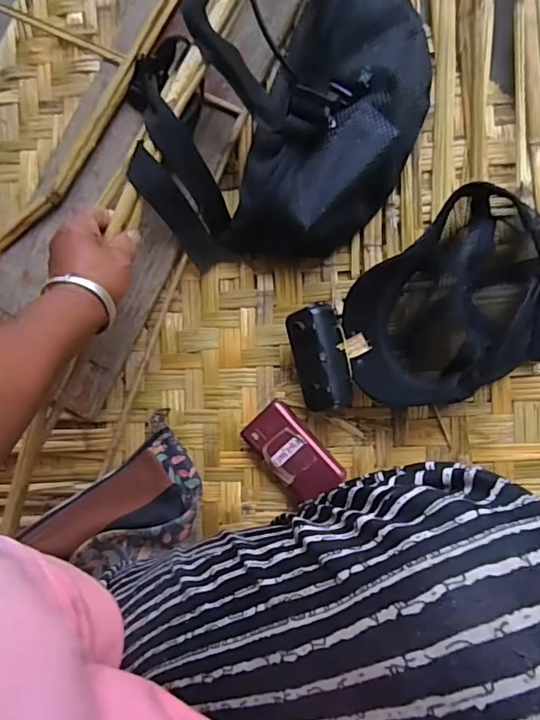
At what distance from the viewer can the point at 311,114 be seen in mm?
524

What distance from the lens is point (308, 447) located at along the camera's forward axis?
1.741 feet

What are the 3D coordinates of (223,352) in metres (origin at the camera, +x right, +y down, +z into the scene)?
(-0.050, 0.001, 0.587)

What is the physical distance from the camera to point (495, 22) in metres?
0.605

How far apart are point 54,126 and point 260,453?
437 mm

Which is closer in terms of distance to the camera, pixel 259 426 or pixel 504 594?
pixel 504 594

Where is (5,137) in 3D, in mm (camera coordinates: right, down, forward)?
(-296, -237, 666)

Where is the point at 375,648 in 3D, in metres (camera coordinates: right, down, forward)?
(0.032, 0.089, 0.146)

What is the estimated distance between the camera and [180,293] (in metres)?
0.606

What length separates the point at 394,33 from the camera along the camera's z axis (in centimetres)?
54.3

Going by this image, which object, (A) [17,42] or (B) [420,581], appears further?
(A) [17,42]

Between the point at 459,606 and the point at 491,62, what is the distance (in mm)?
612

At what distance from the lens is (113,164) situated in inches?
24.14

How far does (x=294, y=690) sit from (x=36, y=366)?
297mm

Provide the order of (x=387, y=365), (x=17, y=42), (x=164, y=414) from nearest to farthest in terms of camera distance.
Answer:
1. (x=387, y=365)
2. (x=164, y=414)
3. (x=17, y=42)

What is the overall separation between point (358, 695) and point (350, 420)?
1.350 ft

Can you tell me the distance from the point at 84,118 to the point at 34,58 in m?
0.124

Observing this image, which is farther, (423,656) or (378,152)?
(378,152)

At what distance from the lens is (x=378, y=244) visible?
57.3 cm

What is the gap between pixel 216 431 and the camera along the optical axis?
580mm

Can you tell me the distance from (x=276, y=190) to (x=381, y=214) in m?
0.118

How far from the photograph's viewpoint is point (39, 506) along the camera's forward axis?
598 millimetres

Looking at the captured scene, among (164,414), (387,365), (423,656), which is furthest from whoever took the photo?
(164,414)
